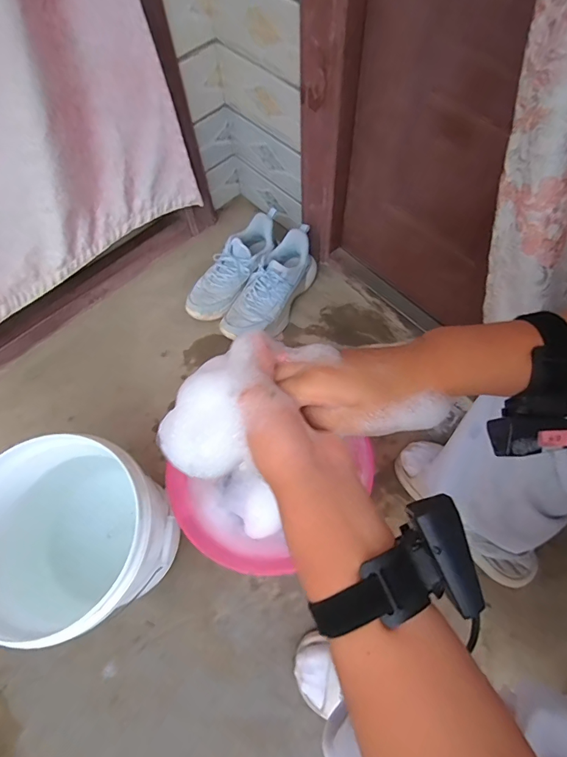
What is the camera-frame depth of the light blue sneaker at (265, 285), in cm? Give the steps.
Edge pixels: (308, 225), (230, 339)
Real size parallel to the image plane ~ 30.0 cm
Size in pixels = sqrt((308 - 230)**2 + (339 - 225)**2) = 138 px
Focal length ~ 410 px
Depth = focal length * real size / size in pixels = 410 * 30.0 / 138 = 89.1 cm
